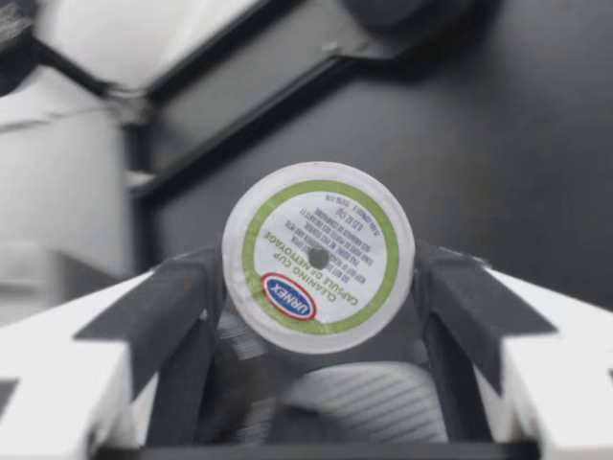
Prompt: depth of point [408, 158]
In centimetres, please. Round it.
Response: Point [408, 158] sits about 56 cm away.

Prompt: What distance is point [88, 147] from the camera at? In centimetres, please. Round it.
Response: I'd estimate 81 cm.

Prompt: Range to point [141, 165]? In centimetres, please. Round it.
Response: It's 80 cm away.

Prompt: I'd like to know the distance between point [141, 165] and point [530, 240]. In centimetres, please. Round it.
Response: It's about 53 cm.

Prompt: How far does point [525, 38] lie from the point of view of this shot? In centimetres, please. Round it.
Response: Point [525, 38] sits about 53 cm away.

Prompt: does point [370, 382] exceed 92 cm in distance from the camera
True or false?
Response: False.

